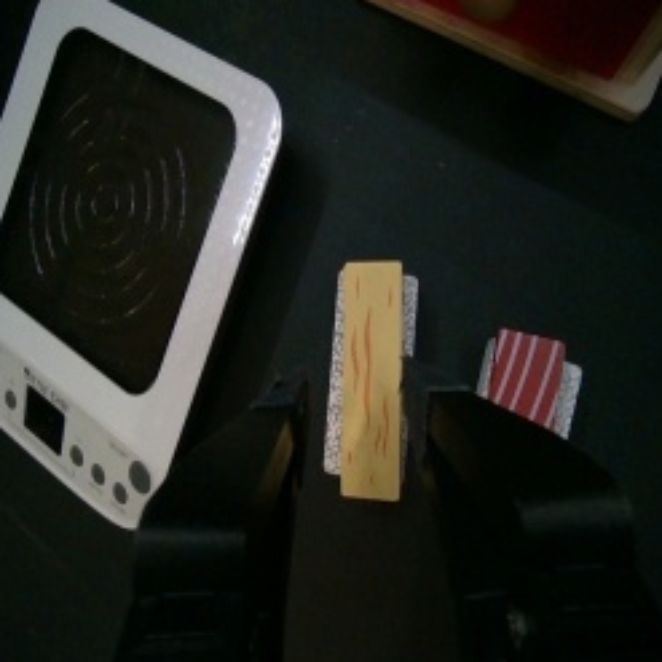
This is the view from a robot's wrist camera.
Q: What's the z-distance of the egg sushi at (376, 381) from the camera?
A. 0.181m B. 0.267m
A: A
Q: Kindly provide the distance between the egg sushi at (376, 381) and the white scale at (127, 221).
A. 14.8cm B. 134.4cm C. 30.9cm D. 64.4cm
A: A
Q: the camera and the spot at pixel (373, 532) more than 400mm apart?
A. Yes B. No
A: B
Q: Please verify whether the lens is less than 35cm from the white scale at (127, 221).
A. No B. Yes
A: B
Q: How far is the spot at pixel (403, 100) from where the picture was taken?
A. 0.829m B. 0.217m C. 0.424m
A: B
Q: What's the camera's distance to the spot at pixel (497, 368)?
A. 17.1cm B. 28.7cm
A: A
